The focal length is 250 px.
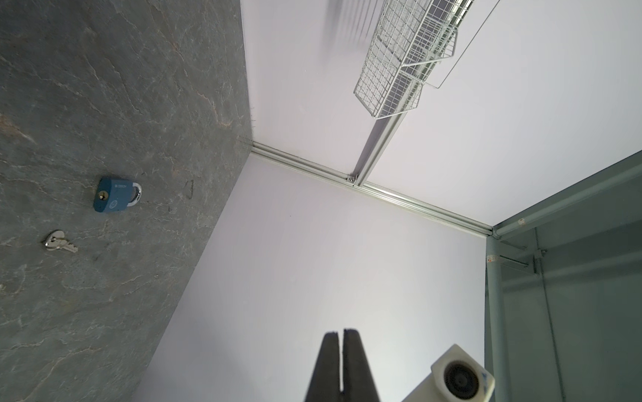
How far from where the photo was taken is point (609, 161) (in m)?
0.58

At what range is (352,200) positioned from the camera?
91.3cm

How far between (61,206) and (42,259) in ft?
0.17

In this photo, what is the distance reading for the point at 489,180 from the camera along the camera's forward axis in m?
0.74

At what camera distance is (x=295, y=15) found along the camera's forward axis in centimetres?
52.1

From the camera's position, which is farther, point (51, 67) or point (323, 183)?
point (323, 183)

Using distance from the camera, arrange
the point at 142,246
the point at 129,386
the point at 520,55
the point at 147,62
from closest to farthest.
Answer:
the point at 147,62 → the point at 142,246 → the point at 520,55 → the point at 129,386

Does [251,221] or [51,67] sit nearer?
[51,67]

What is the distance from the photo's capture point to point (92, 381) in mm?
397

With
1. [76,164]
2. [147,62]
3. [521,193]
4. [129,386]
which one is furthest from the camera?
[521,193]

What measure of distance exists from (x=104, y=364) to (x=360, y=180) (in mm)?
740

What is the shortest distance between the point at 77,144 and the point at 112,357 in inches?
13.78

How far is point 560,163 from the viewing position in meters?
0.62

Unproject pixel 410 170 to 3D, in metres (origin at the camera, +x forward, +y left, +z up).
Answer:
(0.801, -0.296, 0.093)

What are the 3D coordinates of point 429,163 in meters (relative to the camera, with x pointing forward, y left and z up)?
(0.752, -0.337, 0.107)

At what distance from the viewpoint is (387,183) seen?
2.920ft

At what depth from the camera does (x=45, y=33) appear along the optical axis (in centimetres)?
21.1

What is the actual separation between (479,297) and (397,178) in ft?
1.65

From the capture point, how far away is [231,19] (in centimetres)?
47.7

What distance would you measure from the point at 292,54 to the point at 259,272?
1.810 feet

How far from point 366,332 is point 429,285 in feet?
0.90

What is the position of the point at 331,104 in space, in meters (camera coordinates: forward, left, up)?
(0.686, -0.032, 0.245)

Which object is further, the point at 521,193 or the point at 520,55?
the point at 521,193
